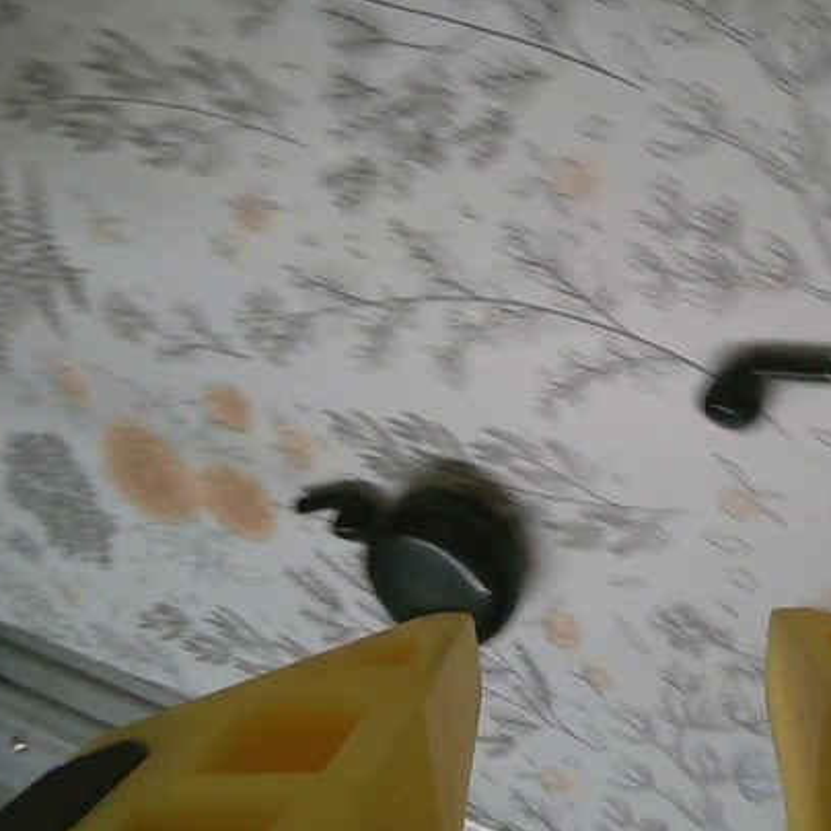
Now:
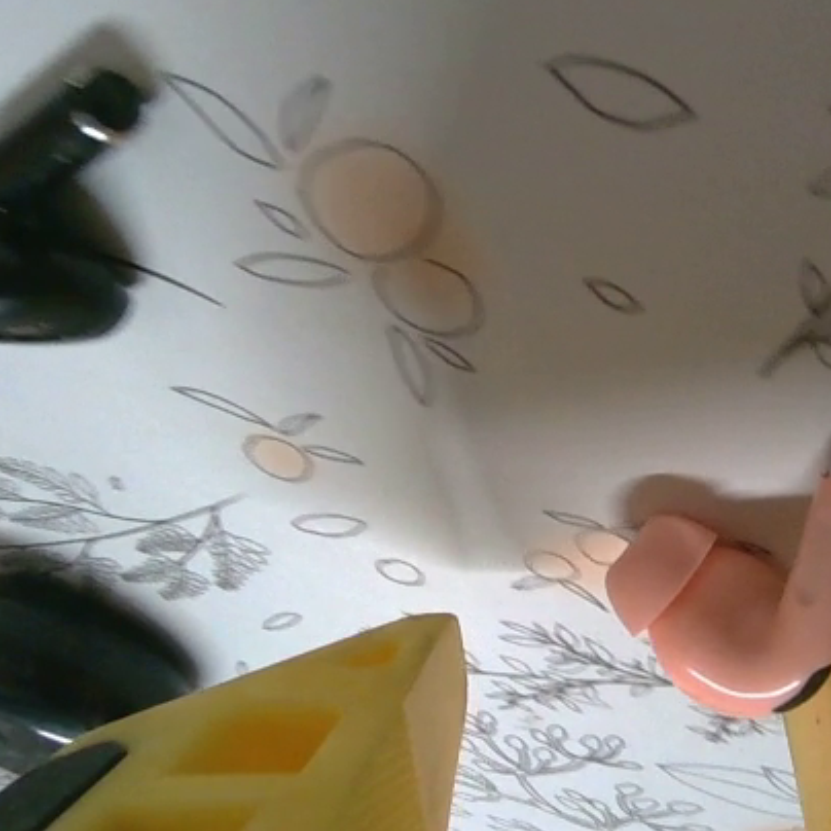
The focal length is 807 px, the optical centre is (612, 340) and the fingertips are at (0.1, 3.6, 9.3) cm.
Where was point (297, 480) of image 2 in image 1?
[735, 518]
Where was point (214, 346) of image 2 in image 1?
[766, 449]
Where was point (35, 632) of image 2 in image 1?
[472, 521]
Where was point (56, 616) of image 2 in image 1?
[478, 516]
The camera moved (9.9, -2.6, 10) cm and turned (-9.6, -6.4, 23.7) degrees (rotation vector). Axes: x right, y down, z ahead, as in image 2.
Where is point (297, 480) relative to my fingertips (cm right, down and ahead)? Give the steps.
Same point in image 1: (735, 518)
Lens distortion: small
Without the rotation = (735, 518) rotated by (9.6, 6.4, -23.7) degrees = (859, 303)
Parallax in x = 859 - 297 = 562 px
Pixels from centre = 859 - 612 = 247 px
Depth = (focal length · move right - pixels from centre · move ahead) / parallax = (807 · 9.9 - 247 · 10) / 562 = (7989.3 - 2470) / 562 = 5519.3 / 562 = 9.8 cm
Right of the camera = (x - centre x) · depth / focal length = (297 - 612) · 9.8 / 807 = -3.8 cm
Down from the camera = (y - centre y) · depth / focal length = (480 - 340) · 9.8 / 807 = 1.7 cm
From the fingertips = (right, down, depth) - fingertips = (-3.8, 1.7, 9.8) - (0.1, 3.6, 9.3) = (-3.9, -1.9, 0.5) cm
Would closing now pinch that exact spot? maybe
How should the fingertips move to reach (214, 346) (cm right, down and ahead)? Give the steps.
Same point in image 1: (766, 449)
Lens distortion: small
Without the rotation = (766, 449) rotated by (9.6, 6.4, -23.7) degrees = (863, 226)
Parallax in x = 863 - 214 = 649 px
Pixels from centre = 863 - 612 = 251 px
Depth = (focal length · move right - pixels from centre · move ahead) / parallax = (807 · 9.9 - 251 · 10) / 649 = (7989.3 - 2510) / 649 = 5479.3 / 649 = 8.4 cm
Right of the camera = (x - centre x) · depth / focal length = (214 - 612) · 8.4 / 807 = -4.1 cm
Down from the camera = (y - centre y) · depth / focal length = (346 - 340) · 8.4 / 807 = 0.1 cm
From the fingertips = (right, down, depth) - fingertips = (-4.1, 0.1, 8.4) - (0.1, 3.6, 9.3) = (-4.2, -3.5, -0.9) cm
Would closing now pinch that exact spot? no
